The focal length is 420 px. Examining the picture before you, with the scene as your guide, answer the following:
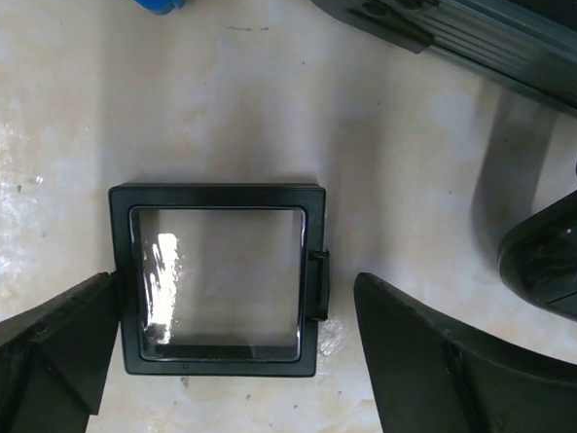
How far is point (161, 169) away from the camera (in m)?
0.138

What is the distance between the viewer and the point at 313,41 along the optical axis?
0.131 m

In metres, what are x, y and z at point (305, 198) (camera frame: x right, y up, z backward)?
(0.005, 0.006, -0.139)

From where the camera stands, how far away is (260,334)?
6.15 inches

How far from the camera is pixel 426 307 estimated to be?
11.1 cm

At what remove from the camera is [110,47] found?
4.97 inches

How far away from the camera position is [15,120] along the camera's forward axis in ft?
0.424

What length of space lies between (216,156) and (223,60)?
0.098 ft

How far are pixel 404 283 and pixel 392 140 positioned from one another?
0.051 metres

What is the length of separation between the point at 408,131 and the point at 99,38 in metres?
0.102

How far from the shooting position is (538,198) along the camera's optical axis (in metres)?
0.151

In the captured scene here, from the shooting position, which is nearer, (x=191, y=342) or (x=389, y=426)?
(x=389, y=426)

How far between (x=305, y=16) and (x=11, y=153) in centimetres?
10.5

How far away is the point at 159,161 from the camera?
137mm

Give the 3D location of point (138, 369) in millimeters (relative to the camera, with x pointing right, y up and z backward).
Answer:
(-55, -56, -148)

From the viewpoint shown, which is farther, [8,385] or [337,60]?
[337,60]

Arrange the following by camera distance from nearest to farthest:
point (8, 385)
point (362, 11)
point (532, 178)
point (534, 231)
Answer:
point (8, 385) < point (362, 11) < point (534, 231) < point (532, 178)

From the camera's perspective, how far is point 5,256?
0.141 metres

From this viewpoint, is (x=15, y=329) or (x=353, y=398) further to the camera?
(x=353, y=398)

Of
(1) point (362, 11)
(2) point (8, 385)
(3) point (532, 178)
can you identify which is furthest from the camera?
(3) point (532, 178)

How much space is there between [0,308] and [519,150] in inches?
7.54

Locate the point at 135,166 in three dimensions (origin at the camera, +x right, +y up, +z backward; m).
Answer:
(-0.051, 0.017, -0.137)

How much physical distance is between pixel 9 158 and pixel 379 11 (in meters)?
0.123
